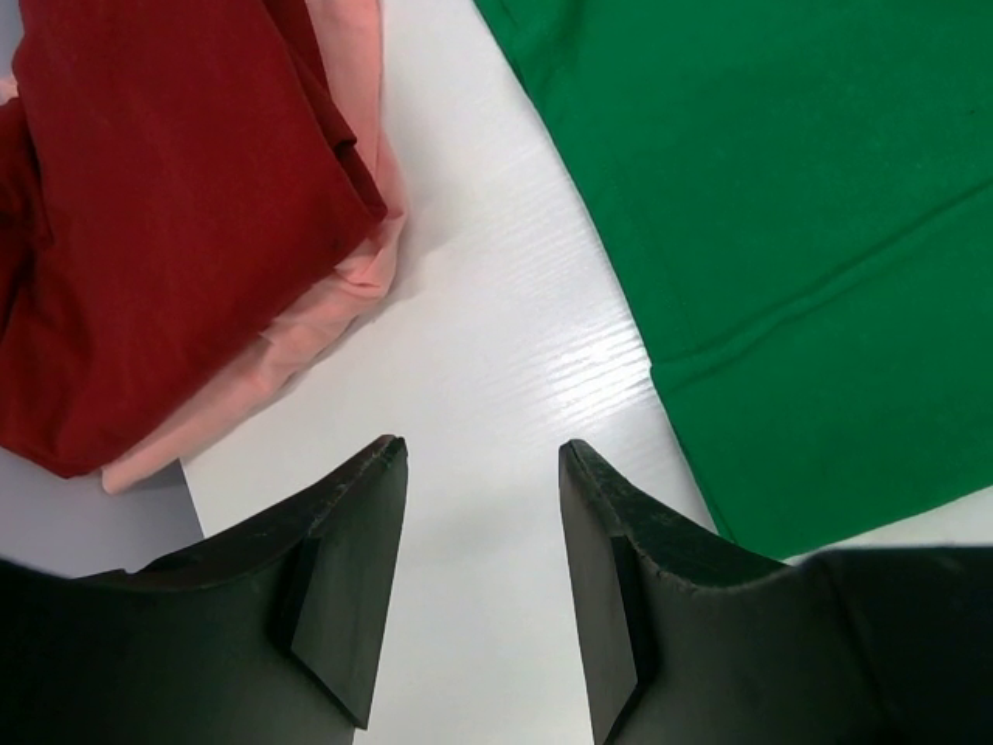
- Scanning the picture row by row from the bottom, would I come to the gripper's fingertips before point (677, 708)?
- Nope.
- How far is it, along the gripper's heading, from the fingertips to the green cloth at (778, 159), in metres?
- 0.120 metres.
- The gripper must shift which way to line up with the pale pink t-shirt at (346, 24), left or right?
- Left.
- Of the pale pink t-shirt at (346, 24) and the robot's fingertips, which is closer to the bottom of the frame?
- The robot's fingertips.
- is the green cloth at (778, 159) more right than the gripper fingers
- Yep.
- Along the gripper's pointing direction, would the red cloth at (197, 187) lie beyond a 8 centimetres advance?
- Yep.
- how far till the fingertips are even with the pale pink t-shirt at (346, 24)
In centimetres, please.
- 23.4 centimetres.
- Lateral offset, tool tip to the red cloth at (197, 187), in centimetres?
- 11.9 centimetres to the left.
